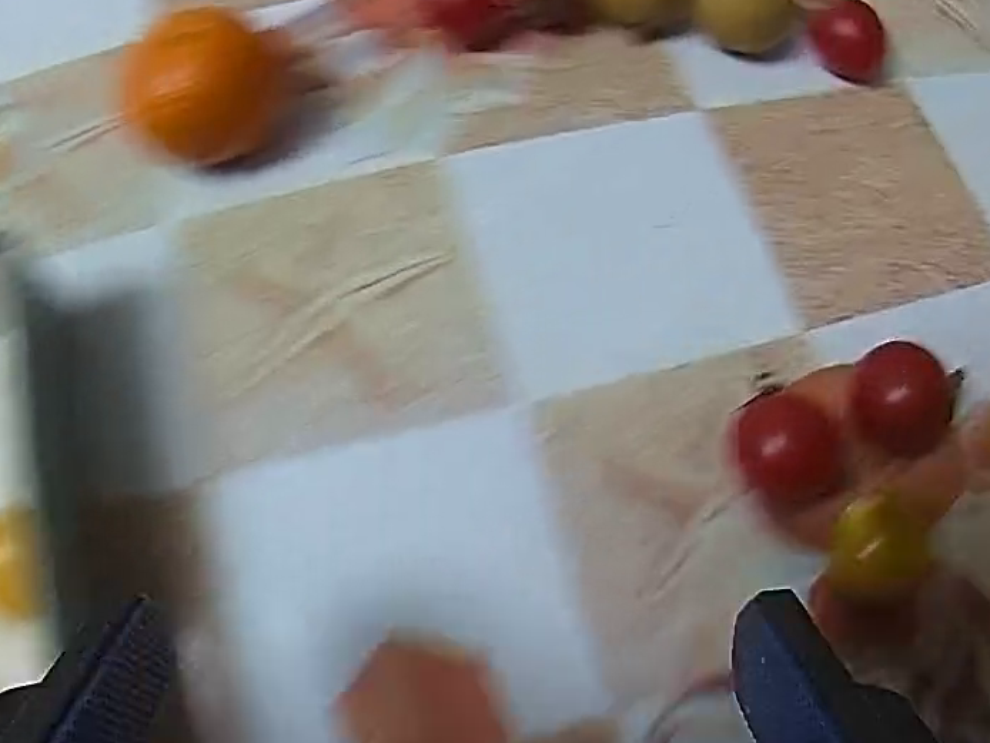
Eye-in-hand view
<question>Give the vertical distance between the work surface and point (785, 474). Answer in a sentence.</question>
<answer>It's 1.6 cm up.</answer>
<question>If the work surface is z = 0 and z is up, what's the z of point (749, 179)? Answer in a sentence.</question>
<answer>Its height is 0.0 cm.</answer>
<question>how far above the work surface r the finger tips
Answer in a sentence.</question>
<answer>The drop is 3.5 cm.</answer>
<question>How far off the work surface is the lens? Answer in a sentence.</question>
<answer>The camera is at 16.9 cm.</answer>
